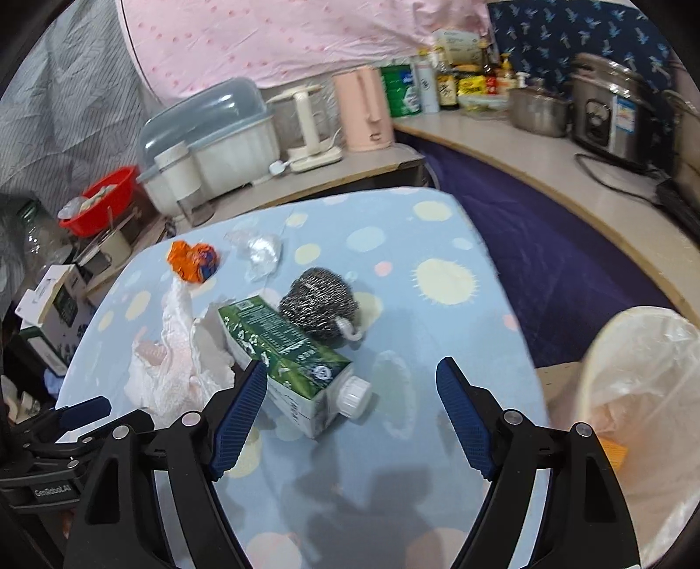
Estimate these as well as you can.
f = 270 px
<question>Tell me: pixel [166, 241] or pixel [350, 349], which is nearer the camera?</question>
<answer>Pixel [350, 349]</answer>
<question>depth of pixel [217, 94]
Measure in inches.</question>
<answer>19.5 inches</answer>
<question>How far is pixel [533, 223] from where the picture was taken? Measure in inches.</question>
<answer>17.1 inches</answer>
<question>Where along the depth axis is pixel [299, 183], counting from the camera? Measure in inches.</question>
<answer>23.1 inches</answer>
<question>Which sits closer to the camera, pixel [495, 231] or pixel [401, 289], in this frame?</question>
<answer>Pixel [401, 289]</answer>
